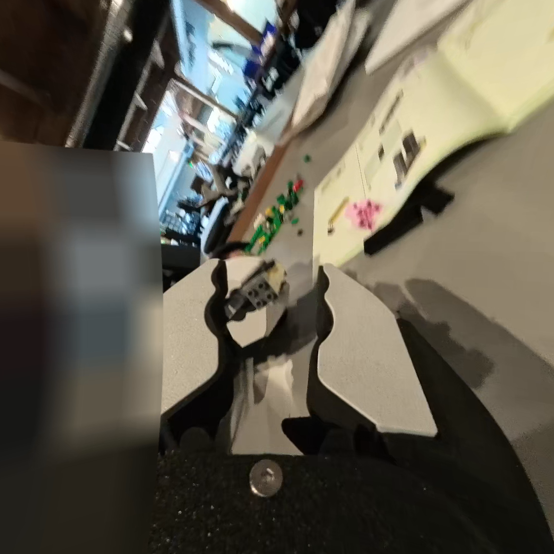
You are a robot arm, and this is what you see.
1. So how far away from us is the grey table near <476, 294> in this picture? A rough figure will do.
6in
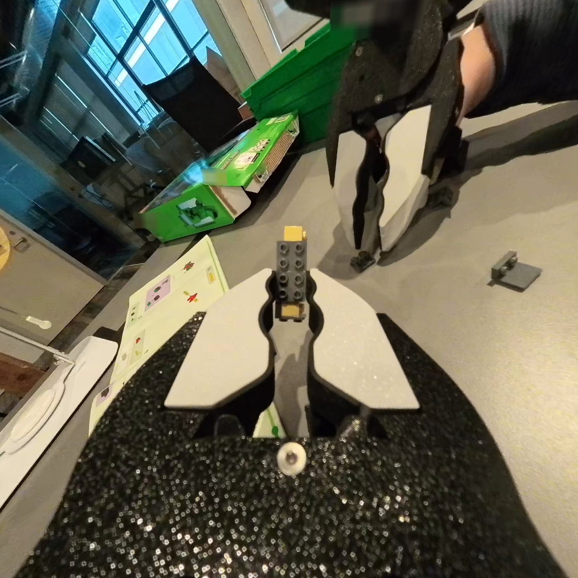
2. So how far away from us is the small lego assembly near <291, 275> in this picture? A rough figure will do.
5in
